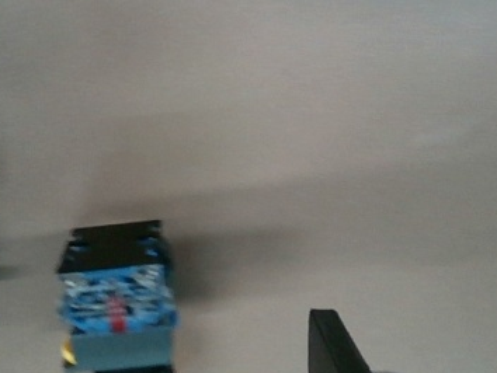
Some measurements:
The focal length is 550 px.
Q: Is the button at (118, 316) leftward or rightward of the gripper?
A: left
